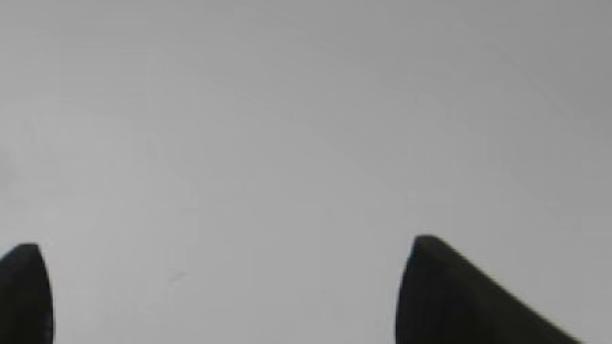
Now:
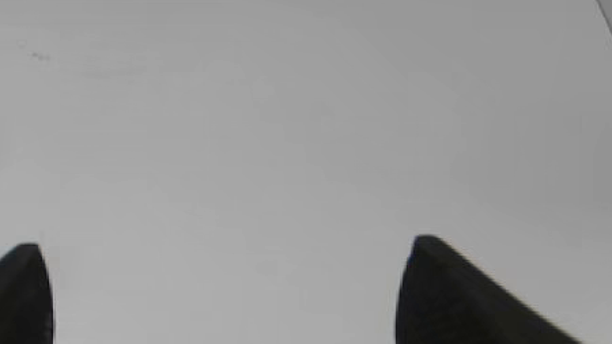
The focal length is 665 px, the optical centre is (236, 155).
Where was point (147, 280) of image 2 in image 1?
[147, 183]
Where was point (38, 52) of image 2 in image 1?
out of view
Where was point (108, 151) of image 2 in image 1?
[97, 22]
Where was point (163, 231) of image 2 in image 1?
[164, 124]
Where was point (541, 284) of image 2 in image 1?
[587, 188]
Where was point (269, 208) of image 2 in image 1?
[285, 96]
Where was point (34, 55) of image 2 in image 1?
out of view
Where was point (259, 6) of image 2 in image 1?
out of view
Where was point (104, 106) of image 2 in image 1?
out of view
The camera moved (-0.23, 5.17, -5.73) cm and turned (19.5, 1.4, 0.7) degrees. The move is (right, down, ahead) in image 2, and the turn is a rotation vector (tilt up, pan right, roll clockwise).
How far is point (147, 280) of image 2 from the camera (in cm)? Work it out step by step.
Match in image 1: (147, 183)
Lens distortion: small
With the camera's turn undone = (147, 183) rotated by (-19.5, -1.4, -0.7) degrees = (125, 424)
Shift in y = 424 − 280 = 144 px
Pixels from centre = 424 − 155 = 269 px
Depth = (focal length × move down − pixels from centre × move ahead) / shift = (665 × 5.17 − 269 × (-5.73)) / 144 = (3438.05 − (-1541.37)) / 144 = 4979.42 / 144 = 34.6 cm
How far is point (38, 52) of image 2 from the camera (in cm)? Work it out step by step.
Match in image 1: out of view, so can't triangulate
Depth ≈ 44.1 cm
